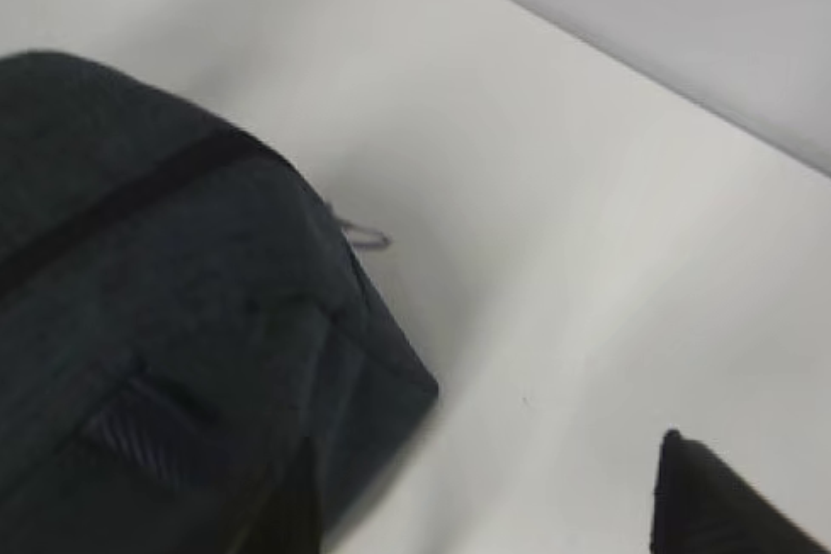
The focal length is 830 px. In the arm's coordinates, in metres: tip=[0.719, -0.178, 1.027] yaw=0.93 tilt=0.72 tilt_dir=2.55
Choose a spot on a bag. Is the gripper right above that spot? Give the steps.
Bag: pixel (133, 303)
Going straight down, the gripper lands at: (503, 546)
Offset right in the picture ≈ -0.089 m
Offset up in the picture ≈ 0.056 m
Picture right, in the arm's axes = (cos(yaw), sin(yaw)) = (cos(0.93), sin(0.93)) = (0.598, 0.802)
Picture up, in the arm's axes = (-sin(yaw), cos(yaw)) = (-0.802, 0.598)
Move = offset right × picture right + offset up × picture up = -0.089 × (0.598, 0.802) + 0.056 × (-0.802, 0.598) = (-0.098, -0.038) m
Target = tip + move = (0.719, -0.178) + (-0.098, -0.038) = (0.621, -0.216) m
Length of the move = √((-0.098)² + (-0.038)²) = 0.105 m
Lined up (within 0.02 m)? 0.105 ≥ 0.02, so no
